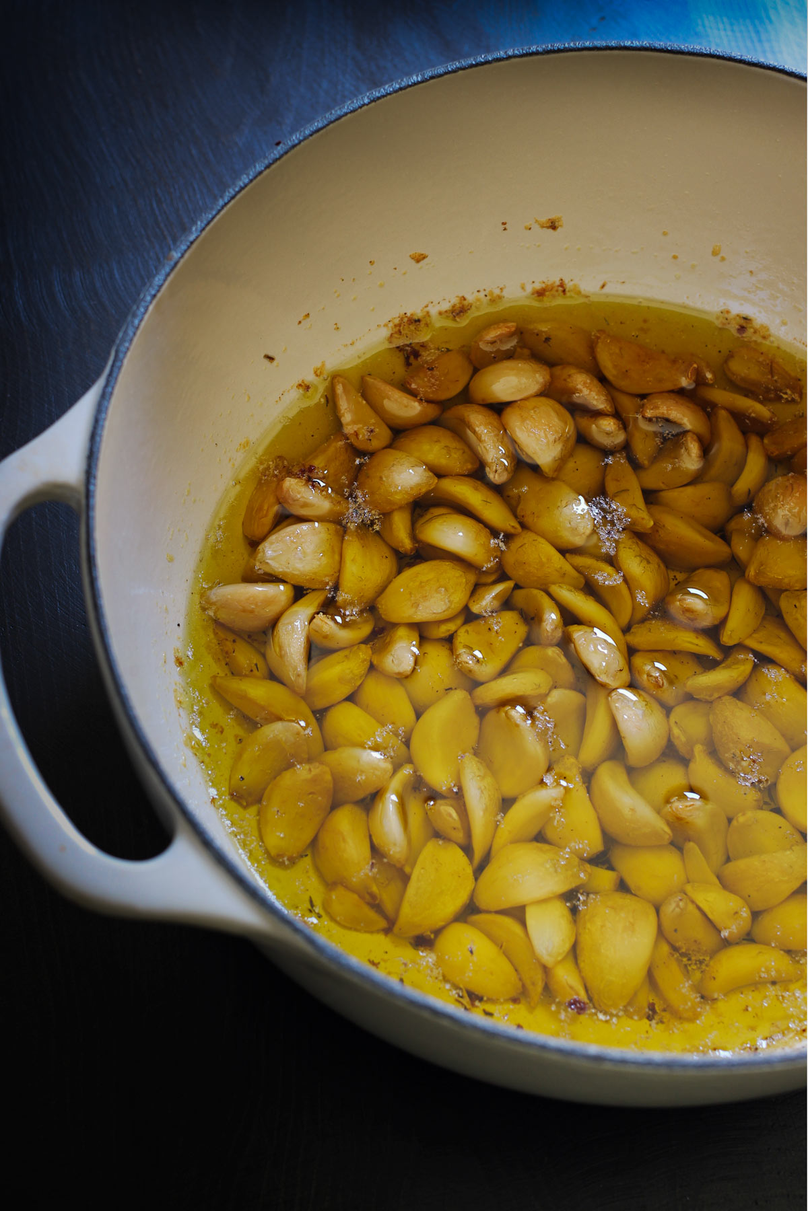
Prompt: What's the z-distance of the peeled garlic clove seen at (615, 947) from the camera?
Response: ~10.3 inches

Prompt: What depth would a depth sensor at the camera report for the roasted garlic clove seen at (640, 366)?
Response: ~12.8 inches

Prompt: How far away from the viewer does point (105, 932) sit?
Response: ~10.8 inches

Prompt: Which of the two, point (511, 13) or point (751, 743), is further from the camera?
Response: point (511, 13)

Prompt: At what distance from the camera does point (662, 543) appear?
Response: ~12.2 inches

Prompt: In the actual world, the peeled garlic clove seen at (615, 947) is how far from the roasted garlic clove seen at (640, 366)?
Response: ~6.3 inches

